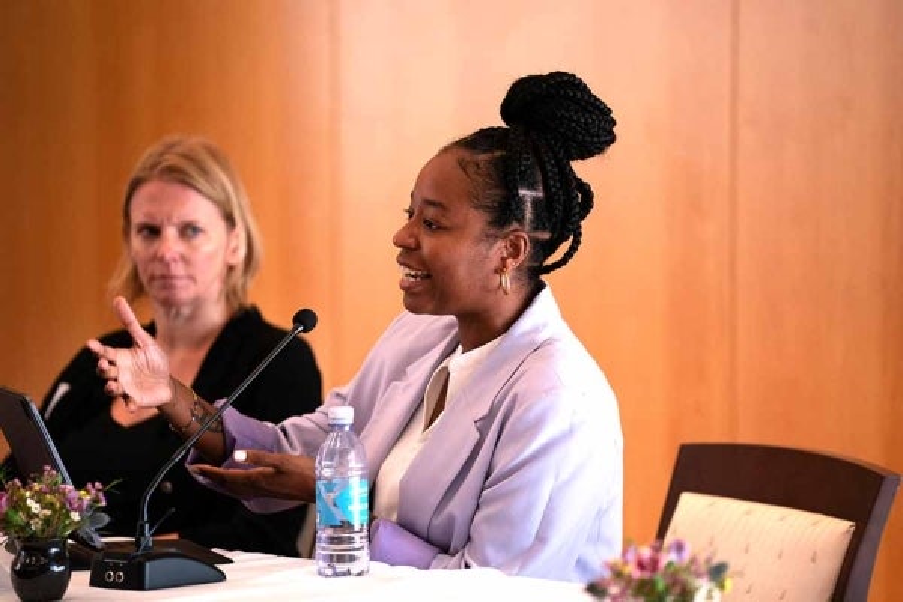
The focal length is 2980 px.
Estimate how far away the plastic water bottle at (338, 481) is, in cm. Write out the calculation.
Endpoints: (342, 405), (341, 577)
True size ≈ 25.6 cm
Apparent size = sqrt((342 - 341)^2 + (577 - 405)^2) = 172 px
Distance from the camera = focal length * true size / apparent size = 2980 * 25.6 / 172 = 443.5 cm
